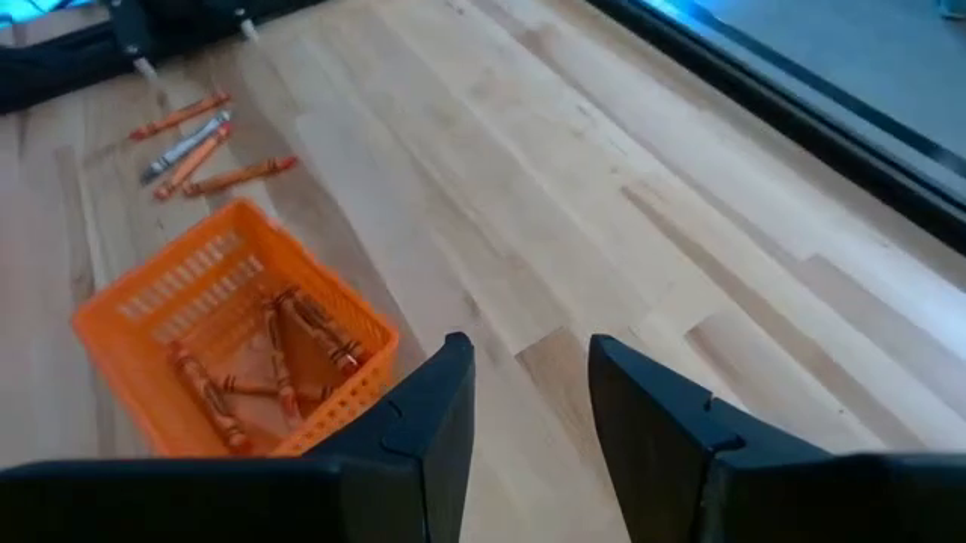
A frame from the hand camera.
[request] Should the gripper move to the right or to the left in order to line up with the grey crayon at column 175, row 153? Format: JSON
[reply] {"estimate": "left"}
[request] Which way does the orange basket at column 186, row 299 have to go in the picture to reach the grey crayon at column 175, row 153? Up or down? Format: JSON
[reply] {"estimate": "up"}
[request] Can you tell me which way the gripper should slide sideways to line up with the orange basket at column 186, row 299? Format: JSON
[reply] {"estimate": "left"}
